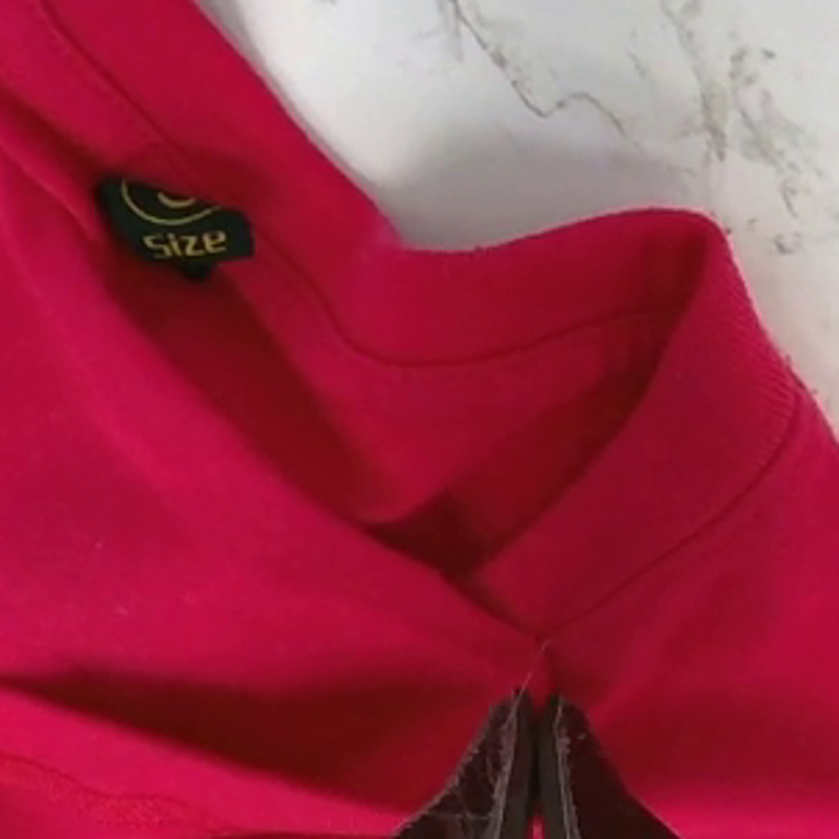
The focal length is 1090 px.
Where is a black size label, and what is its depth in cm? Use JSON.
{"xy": [173, 226], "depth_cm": 13.2}
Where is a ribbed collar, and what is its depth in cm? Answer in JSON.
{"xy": [582, 315], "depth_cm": 13.1}
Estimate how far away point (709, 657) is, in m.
0.15
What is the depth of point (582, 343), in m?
0.13
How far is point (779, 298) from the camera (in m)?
0.13
